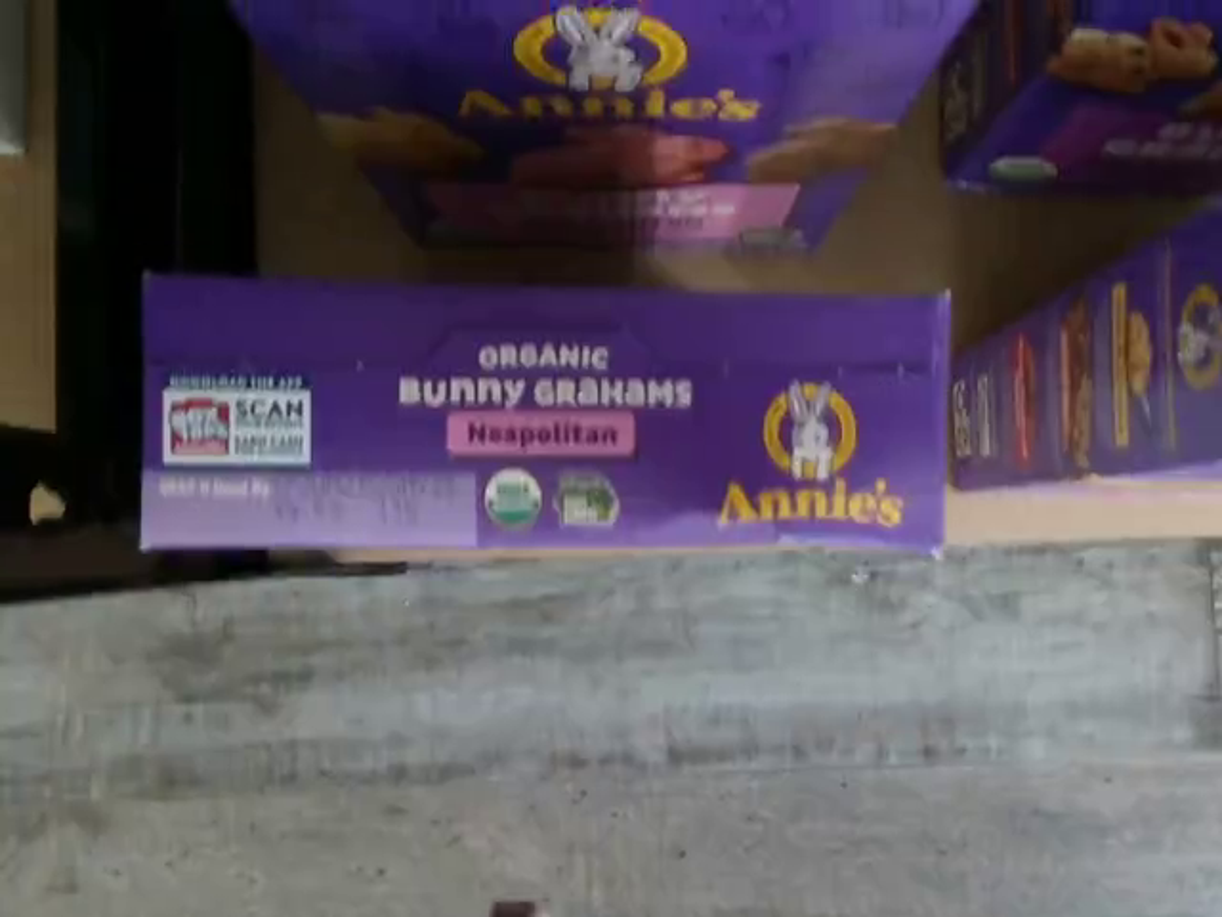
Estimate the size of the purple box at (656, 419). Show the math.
Actual size ≈ 13.5 cm
Endpoints: (146, 412), (945, 423)
Apparent size = √((945 − 146)² + (423 − 412)²) = 799 px
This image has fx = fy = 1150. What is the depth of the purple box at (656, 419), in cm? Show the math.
Depth = focal length × actual size ÷ apparent size = 1150 × 13.5 ÷ 799 = 19.4 cm
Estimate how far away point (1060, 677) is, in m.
0.456
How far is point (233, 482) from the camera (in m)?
0.195
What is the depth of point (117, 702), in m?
0.470
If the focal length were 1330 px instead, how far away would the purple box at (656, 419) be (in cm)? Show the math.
Depth = focal length × actual size ÷ apparent size = 1330 × 13.5 ÷ 799 = 22.5 cm
